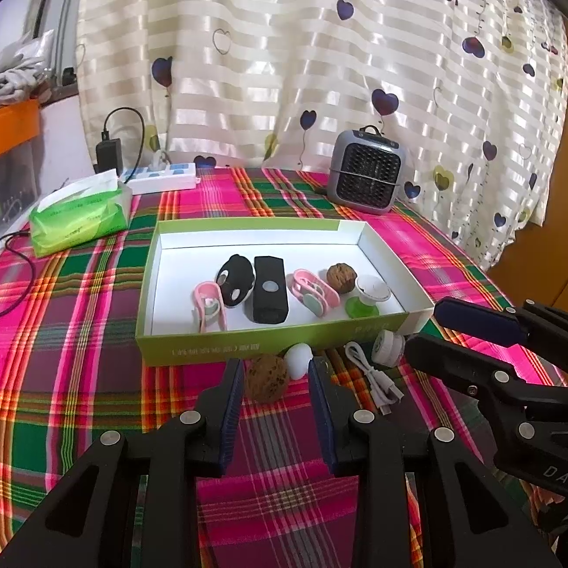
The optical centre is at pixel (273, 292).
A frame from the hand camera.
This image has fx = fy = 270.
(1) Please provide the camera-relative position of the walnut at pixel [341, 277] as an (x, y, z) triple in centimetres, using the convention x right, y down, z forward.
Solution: (6.3, -1.8, 24.7)
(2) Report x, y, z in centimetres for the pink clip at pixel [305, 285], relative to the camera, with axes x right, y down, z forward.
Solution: (2.7, -1.0, 23.4)
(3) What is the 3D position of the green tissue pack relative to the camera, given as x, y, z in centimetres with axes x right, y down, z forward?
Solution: (-22.6, -10.6, 25.9)
